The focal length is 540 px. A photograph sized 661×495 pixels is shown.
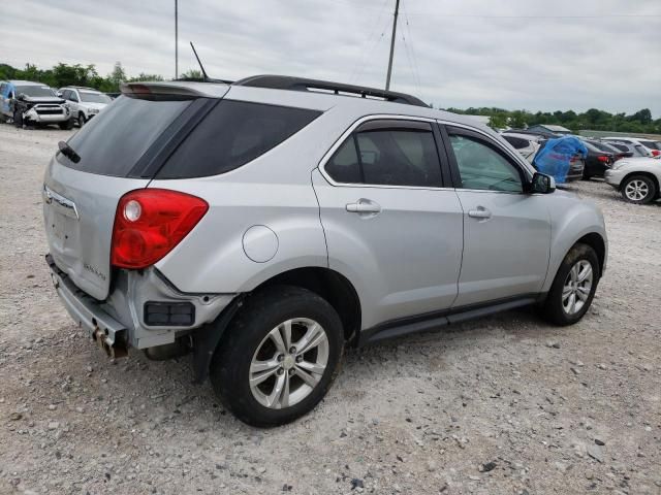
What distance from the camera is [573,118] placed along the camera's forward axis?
64.5 m

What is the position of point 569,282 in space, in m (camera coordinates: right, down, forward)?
(2.03, 0.29, 4.56)

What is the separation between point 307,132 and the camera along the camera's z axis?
2857 mm

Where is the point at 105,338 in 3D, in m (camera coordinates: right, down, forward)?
(-1.05, 0.43, 2.50)

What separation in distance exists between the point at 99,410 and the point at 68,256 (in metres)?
0.86

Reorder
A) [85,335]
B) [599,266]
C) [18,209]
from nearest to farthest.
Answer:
[85,335] < [599,266] < [18,209]

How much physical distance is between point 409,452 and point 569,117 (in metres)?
69.9

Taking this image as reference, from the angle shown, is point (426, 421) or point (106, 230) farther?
point (426, 421)

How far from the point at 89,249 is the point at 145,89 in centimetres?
92

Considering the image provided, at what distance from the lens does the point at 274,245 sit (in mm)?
2588

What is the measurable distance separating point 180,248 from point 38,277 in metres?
3.09

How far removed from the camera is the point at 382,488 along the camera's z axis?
2.51 meters

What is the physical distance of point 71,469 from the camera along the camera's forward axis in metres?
2.47

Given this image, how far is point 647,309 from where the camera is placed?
5281 millimetres

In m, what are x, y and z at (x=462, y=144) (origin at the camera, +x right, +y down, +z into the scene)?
(0.91, -0.71, 3.71)

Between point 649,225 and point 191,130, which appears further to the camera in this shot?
point 649,225

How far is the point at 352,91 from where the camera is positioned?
3.33m

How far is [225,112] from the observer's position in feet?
8.70

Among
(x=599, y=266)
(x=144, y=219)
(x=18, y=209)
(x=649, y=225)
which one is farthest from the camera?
(x=649, y=225)

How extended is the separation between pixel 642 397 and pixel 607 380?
25 centimetres

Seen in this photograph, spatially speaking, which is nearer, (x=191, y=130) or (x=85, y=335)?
(x=191, y=130)

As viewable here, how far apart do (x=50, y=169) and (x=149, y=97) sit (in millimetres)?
818

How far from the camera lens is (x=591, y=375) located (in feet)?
12.4
